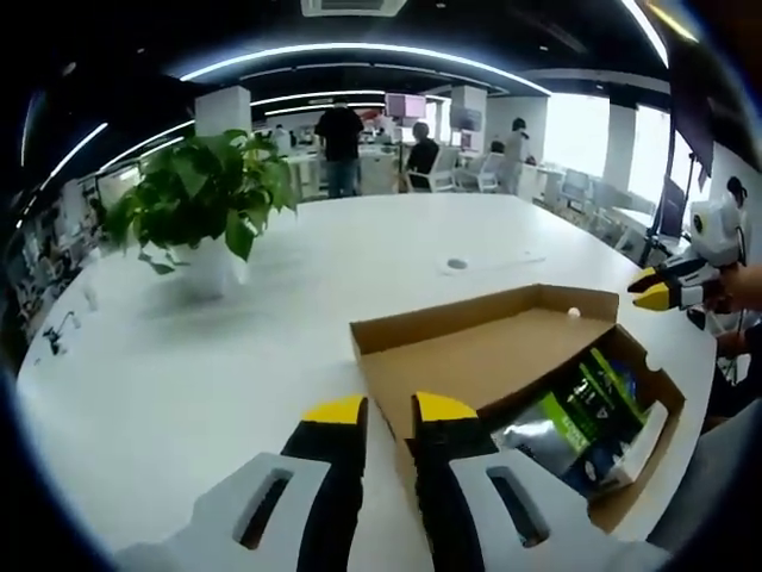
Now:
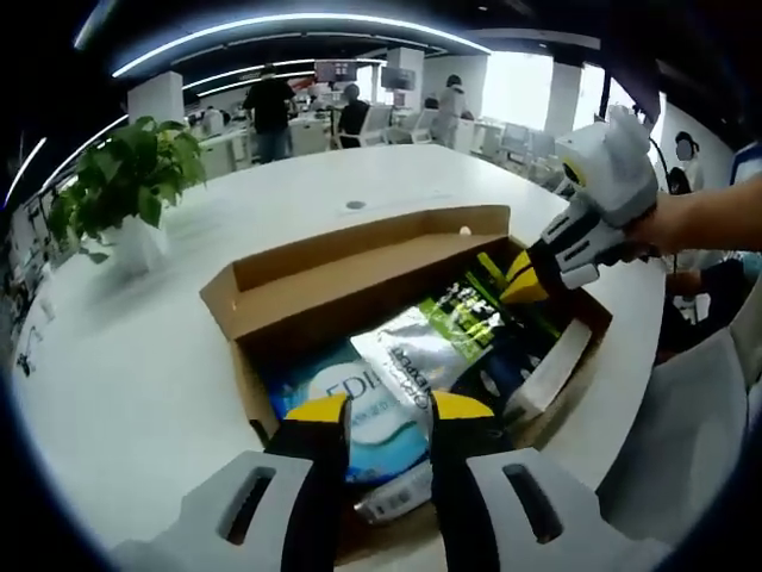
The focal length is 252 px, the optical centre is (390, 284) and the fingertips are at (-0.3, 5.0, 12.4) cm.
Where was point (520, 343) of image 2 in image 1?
[616, 431]
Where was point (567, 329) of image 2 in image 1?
[651, 414]
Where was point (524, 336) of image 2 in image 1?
[619, 424]
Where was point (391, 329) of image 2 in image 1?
[517, 426]
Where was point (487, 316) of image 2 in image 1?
[595, 408]
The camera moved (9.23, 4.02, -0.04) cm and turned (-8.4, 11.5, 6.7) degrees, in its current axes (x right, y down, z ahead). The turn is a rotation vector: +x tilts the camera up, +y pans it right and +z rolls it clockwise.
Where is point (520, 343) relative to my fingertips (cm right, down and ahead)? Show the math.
Same point in image 1: (616, 431)
Lens distortion: too large to triangulate
Estimated depth ≈ 19.5 cm
Right of the camera ≈ 11.4 cm
Down from the camera ≈ 5.2 cm
Offset = (right, down, depth) − fingertips = (11.4, 5.2, 19.5) − (-0.3, 5.0, 12.4) = (11.7, 0.2, 7.1) cm
Is that point where the fingertips would close? no
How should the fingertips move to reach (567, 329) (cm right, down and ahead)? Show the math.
Same point in image 1: (651, 414)
Lens distortion: too large to triangulate
Estimated depth ≈ 19.3 cm
Right of the camera ≈ 16.7 cm
Down from the camera ≈ 4.3 cm
Offset = (right, down, depth) − fingertips = (16.7, 4.3, 19.3) − (-0.3, 5.0, 12.4) = (17.0, -0.7, 6.9) cm
Is that point where the fingertips would close? no
